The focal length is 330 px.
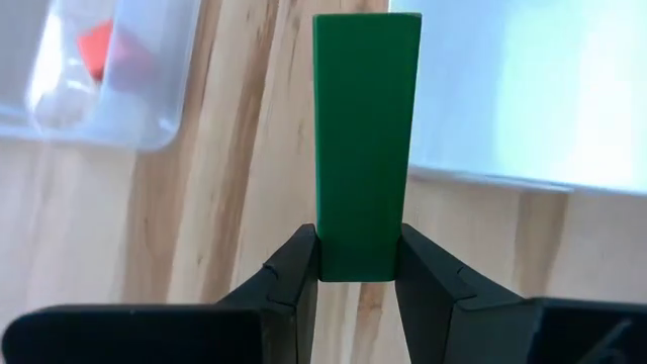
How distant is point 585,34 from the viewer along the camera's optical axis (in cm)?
21.3

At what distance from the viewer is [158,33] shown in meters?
0.251

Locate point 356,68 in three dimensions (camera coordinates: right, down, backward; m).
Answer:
(0.007, -0.028, -0.079)

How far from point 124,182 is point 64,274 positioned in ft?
0.267

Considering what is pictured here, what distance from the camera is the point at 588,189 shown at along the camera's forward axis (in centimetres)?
20.7

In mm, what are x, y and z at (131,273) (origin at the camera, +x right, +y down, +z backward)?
(-140, 64, -235)

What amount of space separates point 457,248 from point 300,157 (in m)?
0.122

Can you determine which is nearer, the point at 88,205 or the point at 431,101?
the point at 431,101

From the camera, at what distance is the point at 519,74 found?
21.8 cm

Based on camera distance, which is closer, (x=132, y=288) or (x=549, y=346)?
(x=549, y=346)

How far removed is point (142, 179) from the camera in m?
0.241

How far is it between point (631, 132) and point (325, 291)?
221 mm

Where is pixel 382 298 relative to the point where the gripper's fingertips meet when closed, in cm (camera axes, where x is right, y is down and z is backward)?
(2.7, 5.6, -10.7)

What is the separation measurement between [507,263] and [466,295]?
17.3 centimetres

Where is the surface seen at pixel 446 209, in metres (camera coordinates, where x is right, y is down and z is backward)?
(0.080, 0.016, -0.217)

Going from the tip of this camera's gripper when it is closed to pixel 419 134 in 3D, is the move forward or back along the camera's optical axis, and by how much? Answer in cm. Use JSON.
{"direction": "forward", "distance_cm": 11.2}

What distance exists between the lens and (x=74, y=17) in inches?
10.23

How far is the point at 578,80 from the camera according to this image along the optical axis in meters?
0.213

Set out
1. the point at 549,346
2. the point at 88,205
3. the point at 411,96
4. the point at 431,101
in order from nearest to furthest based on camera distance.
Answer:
the point at 549,346
the point at 411,96
the point at 431,101
the point at 88,205

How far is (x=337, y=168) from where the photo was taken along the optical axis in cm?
8.8

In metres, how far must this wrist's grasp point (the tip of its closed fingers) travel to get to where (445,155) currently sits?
0.135

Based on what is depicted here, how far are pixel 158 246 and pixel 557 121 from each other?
28.7 cm

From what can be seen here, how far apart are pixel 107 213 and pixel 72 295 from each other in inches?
2.55

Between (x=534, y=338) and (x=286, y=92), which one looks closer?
(x=534, y=338)

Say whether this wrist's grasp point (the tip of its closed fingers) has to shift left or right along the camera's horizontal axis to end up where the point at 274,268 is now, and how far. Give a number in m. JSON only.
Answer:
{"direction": "left", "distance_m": 0.022}

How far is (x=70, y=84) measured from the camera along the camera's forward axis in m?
0.254

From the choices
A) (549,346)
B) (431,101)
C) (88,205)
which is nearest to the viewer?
(549,346)
